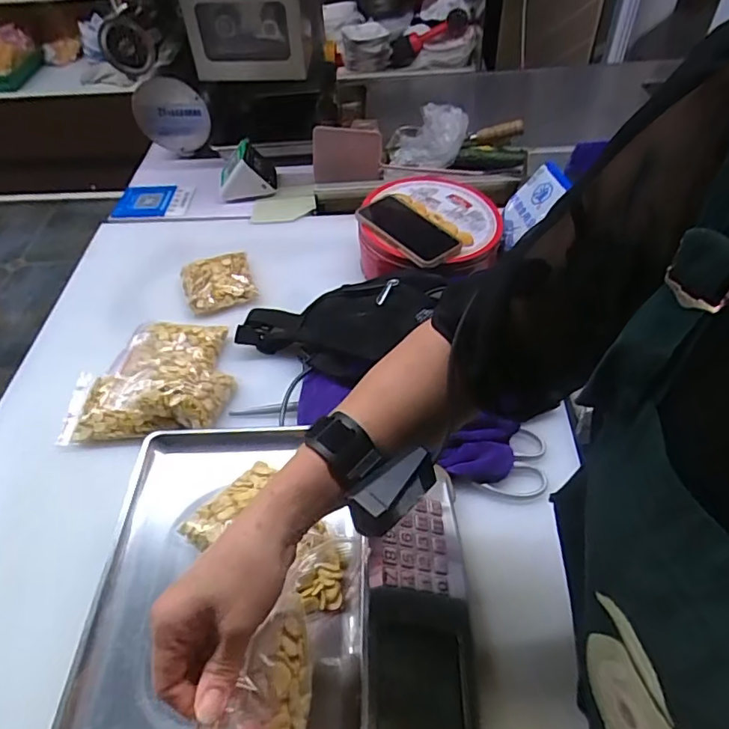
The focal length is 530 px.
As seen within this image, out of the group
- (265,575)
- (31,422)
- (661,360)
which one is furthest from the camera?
(31,422)

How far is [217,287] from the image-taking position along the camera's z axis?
2.847 ft

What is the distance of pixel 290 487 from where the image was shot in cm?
35.3

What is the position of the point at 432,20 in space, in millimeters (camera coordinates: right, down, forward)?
(261, -1327, 2046)

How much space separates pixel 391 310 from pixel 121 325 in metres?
0.480

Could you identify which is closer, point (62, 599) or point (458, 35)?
point (62, 599)

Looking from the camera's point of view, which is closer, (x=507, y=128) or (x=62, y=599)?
(x=62, y=599)

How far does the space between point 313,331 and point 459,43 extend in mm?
1793

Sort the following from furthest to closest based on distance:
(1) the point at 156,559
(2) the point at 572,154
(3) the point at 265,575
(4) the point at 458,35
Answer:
(4) the point at 458,35 → (2) the point at 572,154 → (1) the point at 156,559 → (3) the point at 265,575

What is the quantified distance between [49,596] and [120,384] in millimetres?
272

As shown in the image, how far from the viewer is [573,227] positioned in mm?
315

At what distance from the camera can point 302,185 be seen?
1083mm

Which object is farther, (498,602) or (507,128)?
(507,128)

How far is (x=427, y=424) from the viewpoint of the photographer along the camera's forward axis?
0.408 metres

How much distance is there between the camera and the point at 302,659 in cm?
37.2

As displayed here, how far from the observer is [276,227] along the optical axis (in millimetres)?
1009

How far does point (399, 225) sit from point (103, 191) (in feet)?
7.531

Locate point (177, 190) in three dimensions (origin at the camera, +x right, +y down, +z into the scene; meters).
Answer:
(-0.398, -0.369, 1.125)

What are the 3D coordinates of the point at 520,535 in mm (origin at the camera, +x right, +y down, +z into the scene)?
(178, 195, 604)

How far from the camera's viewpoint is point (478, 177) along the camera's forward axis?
3.200 feet

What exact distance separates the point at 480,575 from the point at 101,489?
1.681ft

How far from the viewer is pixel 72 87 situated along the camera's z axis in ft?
7.645

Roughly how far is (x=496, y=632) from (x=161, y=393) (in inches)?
19.24
